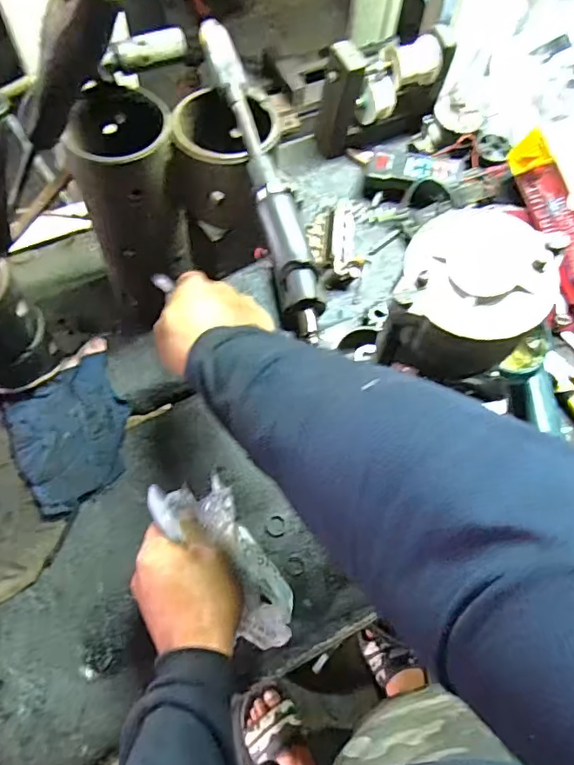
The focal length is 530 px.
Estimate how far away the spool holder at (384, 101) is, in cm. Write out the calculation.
Edges: (319, 152), (447, 31)
Real size across the line of sight ≈ 22.4 cm
Size in pixels = √((447 - 319)² + (152 - 31)²) = 176 px
Distance = focal length · real size / size in pixels = 530 · 22.4 / 176 = 67.5 cm
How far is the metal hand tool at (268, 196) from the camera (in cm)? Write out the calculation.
Edges: (219, 22), (315, 343)
Real size across the line of sight ≈ 25.4 cm
Size in pixels = √((315 - 219)² + (343 - 22)²) = 335 px
Distance = focal length · real size / size in pixels = 530 · 25.4 / 335 = 40.2 cm
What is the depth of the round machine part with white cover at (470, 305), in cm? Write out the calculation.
Edges: (498, 208), (443, 381)
Real size across the line of sight ≈ 10.2 cm
Size in pixels = √((498 - 443)² + (381 - 208)²) = 182 px
Distance = focal length · real size / size in pixels = 530 · 10.2 / 182 = 29.7 cm
